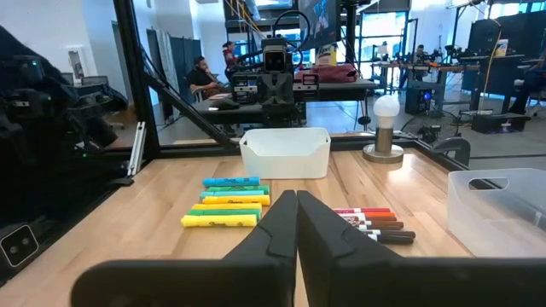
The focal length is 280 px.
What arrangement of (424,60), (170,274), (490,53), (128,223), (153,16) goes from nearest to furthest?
1. (170,274)
2. (128,223)
3. (490,53)
4. (424,60)
5. (153,16)

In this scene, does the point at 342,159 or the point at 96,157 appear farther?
the point at 96,157

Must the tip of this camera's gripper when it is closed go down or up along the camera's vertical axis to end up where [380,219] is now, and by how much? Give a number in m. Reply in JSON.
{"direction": "down", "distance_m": 0.080}

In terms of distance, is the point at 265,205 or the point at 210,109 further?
the point at 210,109

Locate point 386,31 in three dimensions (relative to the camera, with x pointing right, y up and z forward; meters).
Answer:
(1.958, 2.070, 4.600)

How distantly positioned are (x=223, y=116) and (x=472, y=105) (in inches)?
172.08

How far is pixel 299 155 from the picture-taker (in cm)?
57.4

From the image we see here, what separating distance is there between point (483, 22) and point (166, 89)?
4818 millimetres

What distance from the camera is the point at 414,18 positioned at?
14.710 feet

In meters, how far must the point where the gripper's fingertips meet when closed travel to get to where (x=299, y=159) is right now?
0.471

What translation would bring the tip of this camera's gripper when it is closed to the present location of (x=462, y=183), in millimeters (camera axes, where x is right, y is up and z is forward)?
(266, -22, 284)

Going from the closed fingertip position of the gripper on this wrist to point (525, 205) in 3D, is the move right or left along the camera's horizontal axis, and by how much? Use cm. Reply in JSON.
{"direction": "right", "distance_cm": 36.3}

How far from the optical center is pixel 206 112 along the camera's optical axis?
3.529ft

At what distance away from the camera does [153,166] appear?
2.342 feet

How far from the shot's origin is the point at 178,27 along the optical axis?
4.977m

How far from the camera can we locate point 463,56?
4097 mm

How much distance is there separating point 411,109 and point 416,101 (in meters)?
0.135

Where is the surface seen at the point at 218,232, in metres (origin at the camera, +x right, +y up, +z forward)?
(-0.079, -0.118, 0.425)

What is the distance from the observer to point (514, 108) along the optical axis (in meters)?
3.915

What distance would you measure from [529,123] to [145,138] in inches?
204.04

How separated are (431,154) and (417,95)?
13.150ft

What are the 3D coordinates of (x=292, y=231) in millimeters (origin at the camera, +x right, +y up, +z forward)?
(6, -19, 71)

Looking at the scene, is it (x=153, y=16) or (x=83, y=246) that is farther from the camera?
(x=153, y=16)

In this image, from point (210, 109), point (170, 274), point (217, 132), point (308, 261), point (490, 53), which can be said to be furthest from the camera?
point (490, 53)

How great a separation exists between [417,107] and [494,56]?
1101 millimetres

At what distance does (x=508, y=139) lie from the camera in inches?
132.64

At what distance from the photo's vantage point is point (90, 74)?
455.1 cm
